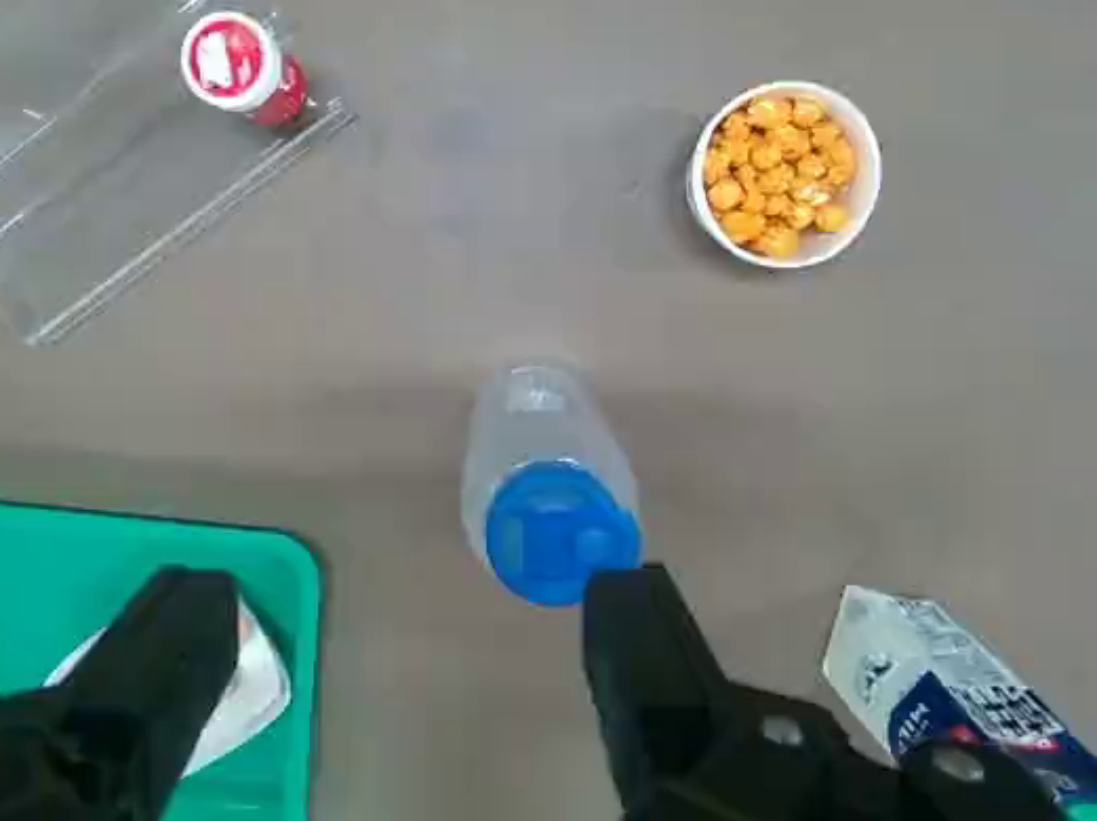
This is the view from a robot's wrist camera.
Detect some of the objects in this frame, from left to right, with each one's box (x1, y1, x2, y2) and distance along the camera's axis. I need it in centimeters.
red and white bottle: [181, 11, 310, 126], 47.0 cm
clear bottle blue lid: [486, 461, 642, 606], 35.4 cm
orange snack ball: [703, 147, 731, 185], 51.5 cm
orange snack ball: [707, 177, 745, 213], 51.3 cm
orange snack ball: [720, 211, 766, 244], 51.8 cm
orange snack ball: [747, 95, 792, 128], 51.3 cm
orange snack ball: [750, 141, 781, 173], 51.5 cm
orange snack ball: [752, 221, 800, 259], 52.2 cm
orange snack ball: [756, 162, 796, 194], 51.6 cm
orange snack ball: [785, 202, 815, 232], 52.1 cm
orange snack ball: [790, 95, 825, 128], 51.3 cm
orange snack ball: [790, 181, 832, 206], 51.9 cm
orange snack ball: [811, 120, 842, 149], 51.6 cm
orange snack ball: [815, 204, 849, 234], 51.8 cm

